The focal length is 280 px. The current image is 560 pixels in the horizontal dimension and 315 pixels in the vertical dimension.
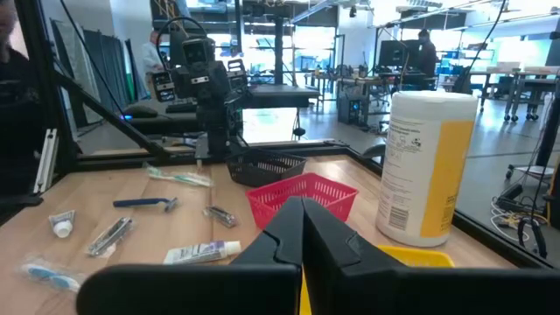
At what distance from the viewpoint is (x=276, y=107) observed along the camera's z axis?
1.152 meters

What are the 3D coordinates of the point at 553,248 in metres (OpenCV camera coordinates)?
(1.629, 0.533, 1.662)

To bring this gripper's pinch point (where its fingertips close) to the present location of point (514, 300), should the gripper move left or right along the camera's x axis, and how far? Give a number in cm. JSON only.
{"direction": "right", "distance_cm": 1.9}

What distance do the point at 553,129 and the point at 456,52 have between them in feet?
8.513

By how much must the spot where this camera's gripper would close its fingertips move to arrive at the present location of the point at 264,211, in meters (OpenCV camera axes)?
(-0.030, 0.059, 0.310)

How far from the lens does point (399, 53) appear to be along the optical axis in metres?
3.968

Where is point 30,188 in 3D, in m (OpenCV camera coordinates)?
(-0.518, 0.062, 0.587)

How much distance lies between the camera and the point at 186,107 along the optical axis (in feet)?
3.611

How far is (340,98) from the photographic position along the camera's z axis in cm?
502.7

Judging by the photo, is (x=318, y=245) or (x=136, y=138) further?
(x=136, y=138)

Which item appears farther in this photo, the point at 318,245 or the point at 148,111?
the point at 148,111

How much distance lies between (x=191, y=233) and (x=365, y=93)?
462.9 cm

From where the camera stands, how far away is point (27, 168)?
663 millimetres

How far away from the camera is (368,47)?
16.043ft

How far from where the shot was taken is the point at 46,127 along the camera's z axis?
2.081 ft

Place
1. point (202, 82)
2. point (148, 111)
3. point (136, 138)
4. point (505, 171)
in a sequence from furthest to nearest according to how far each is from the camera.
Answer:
point (505, 171) > point (148, 111) > point (136, 138) > point (202, 82)

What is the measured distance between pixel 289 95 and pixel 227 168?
0.547 meters

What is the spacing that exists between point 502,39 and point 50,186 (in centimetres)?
570.0

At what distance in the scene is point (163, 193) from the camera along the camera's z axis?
569 millimetres

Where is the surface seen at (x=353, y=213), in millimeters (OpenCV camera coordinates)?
(134, 96, 502)

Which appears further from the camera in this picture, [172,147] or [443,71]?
[443,71]

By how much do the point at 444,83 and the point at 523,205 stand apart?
3075 millimetres

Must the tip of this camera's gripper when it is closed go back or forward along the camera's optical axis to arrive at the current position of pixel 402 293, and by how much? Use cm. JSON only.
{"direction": "back", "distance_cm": 7.3}

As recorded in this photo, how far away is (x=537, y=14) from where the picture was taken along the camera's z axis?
12.937 feet

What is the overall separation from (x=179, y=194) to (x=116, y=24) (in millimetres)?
5451

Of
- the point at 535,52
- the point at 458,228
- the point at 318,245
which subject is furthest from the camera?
the point at 535,52

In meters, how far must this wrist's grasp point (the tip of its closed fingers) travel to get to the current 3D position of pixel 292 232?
0.035
